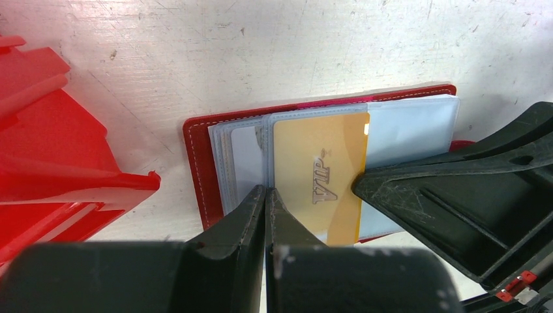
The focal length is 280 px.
### side-to-side offset of the gold card at 319,143 from fingertips
Use centimetres.
2.9 right

### distance from camera to the gold card at 319,143, in centimetres?
14.9

